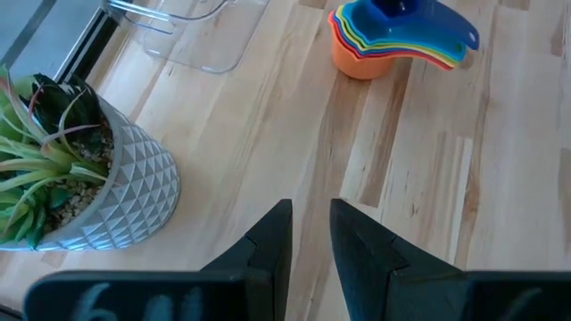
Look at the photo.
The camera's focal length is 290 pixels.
Quick sanity check: is the basket at <81, 169> closer than 7 centimetres to the end effector tips? No
